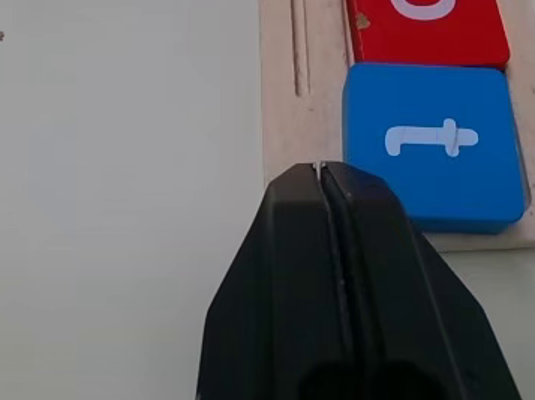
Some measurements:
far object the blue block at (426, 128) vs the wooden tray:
the wooden tray
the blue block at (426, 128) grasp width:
3 centimeters
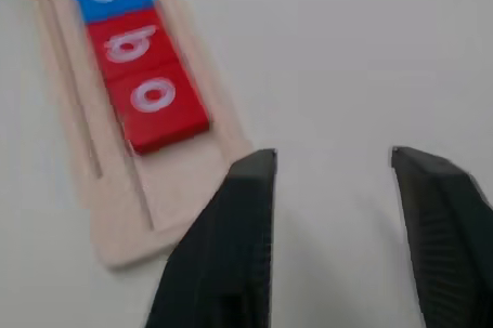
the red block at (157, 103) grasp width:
3 centimeters
